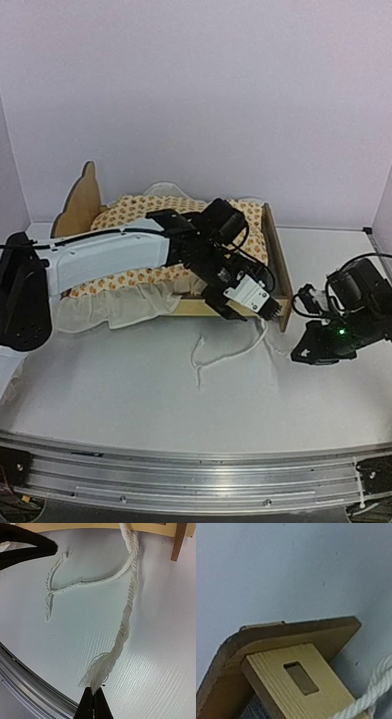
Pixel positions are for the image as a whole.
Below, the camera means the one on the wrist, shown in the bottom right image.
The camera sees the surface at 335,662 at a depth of 26cm.
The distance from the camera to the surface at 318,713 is 17cm.
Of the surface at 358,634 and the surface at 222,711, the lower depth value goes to the surface at 222,711.
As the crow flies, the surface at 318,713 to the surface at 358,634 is 9cm.
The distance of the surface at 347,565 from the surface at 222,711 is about 14cm.
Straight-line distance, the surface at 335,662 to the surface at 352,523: 11cm.
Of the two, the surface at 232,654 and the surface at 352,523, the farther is the surface at 352,523.
